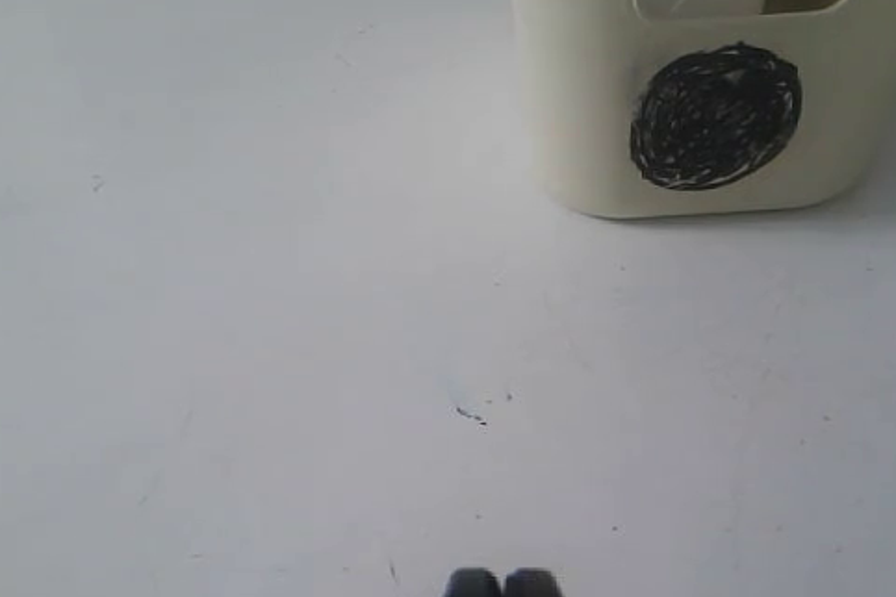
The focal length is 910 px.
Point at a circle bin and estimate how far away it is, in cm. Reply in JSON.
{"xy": [715, 117], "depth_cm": 35.5}
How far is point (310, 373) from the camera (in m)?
0.343
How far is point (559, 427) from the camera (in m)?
0.315
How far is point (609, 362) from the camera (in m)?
0.339
